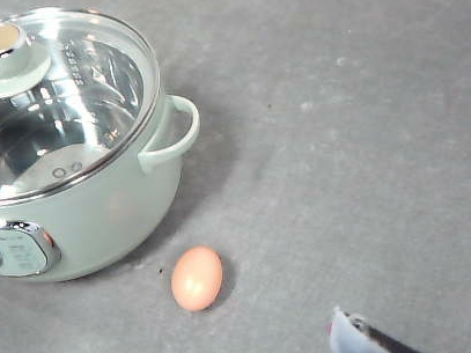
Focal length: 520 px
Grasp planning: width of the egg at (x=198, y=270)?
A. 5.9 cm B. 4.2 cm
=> B
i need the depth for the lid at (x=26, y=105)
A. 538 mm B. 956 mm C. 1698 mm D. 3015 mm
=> A
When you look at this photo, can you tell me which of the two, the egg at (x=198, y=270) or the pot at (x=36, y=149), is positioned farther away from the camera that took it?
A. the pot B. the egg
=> A
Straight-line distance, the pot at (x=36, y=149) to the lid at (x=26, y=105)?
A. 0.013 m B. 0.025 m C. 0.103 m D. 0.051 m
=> D
